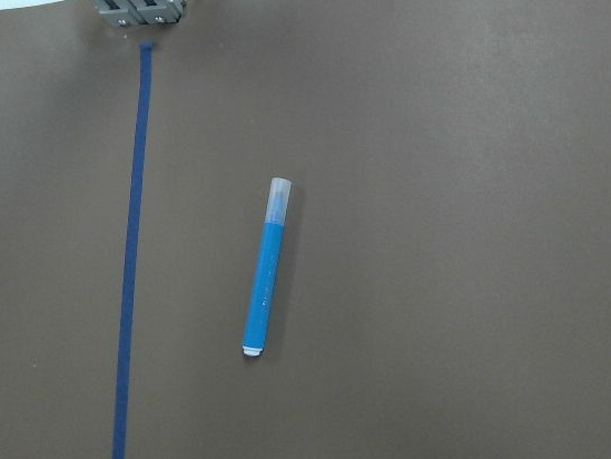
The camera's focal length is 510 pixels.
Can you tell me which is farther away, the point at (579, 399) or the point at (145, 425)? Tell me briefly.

The point at (145, 425) is farther.

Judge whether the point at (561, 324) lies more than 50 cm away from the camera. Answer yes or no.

No.

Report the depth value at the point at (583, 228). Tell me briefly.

About 35.8 cm.

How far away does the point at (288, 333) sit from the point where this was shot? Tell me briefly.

Somewhere near 38.4 cm.

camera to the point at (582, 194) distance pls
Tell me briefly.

Roughly 36.2 cm.

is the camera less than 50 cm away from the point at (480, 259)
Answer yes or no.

Yes.

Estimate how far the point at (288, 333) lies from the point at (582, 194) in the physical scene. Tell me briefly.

I get 23.6 cm.

